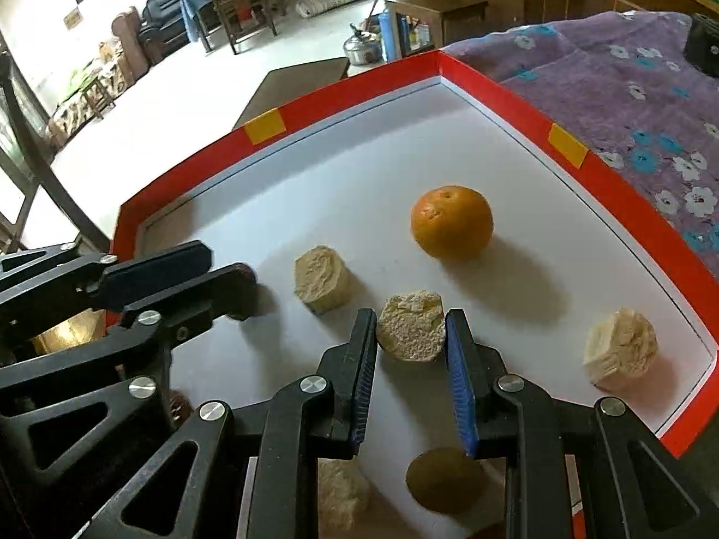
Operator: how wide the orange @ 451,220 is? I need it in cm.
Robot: 3.3 cm
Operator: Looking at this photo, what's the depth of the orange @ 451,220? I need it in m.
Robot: 0.128 m
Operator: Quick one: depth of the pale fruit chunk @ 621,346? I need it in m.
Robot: 0.099 m
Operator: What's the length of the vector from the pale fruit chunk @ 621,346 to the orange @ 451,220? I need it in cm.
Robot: 8.1 cm
